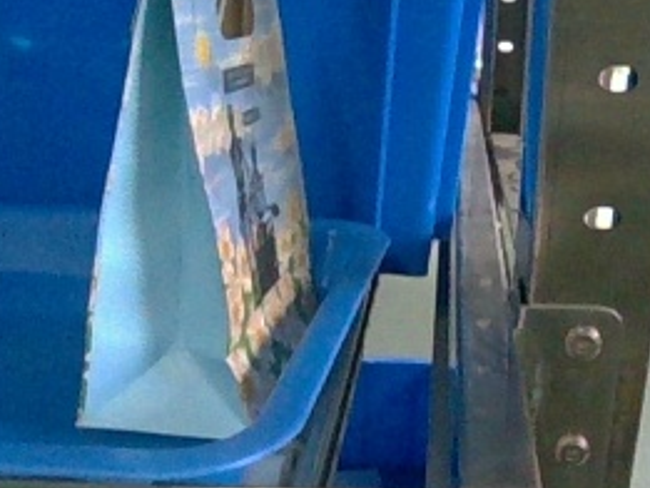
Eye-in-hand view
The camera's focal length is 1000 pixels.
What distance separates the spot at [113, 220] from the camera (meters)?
0.296 meters
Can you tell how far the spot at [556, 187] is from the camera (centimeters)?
34.4 centimeters
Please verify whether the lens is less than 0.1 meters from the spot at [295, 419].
no
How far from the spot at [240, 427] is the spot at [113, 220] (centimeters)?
7.2 centimeters
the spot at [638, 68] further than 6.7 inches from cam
yes
